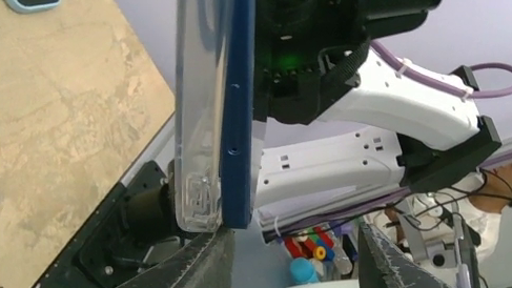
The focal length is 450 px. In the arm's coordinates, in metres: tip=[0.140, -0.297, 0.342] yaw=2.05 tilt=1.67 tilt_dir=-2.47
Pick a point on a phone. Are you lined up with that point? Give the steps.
Phone: at (237, 57)
Going straight down, the gripper lands: left of the picture
Offset right in the picture ≈ -0.066 m, after correcting for the viewing angle (in raw pixels, the point is right of the landing spot)
Offset up in the picture ≈ -0.021 m
Picture right, in the arm's axes = (cos(yaw), sin(yaw)) = (cos(2.05), sin(2.05)) = (-0.461, 0.887)
Picture up, in the arm's axes = (-sin(yaw), cos(yaw)) = (-0.887, -0.461)
Move = offset right * picture right + offset up * picture up = -0.066 * (-0.461, 0.887) + (-0.021) * (-0.887, -0.461) = (0.049, -0.049) m
Goal = tip + move = (0.140, -0.297) + (0.049, -0.049) = (0.189, -0.346) m
Length of the move = sqrt(0.049^2 + (-0.049)^2) = 0.069 m
Lined up (within 0.02 m)? 0.069 >= 0.02, so no
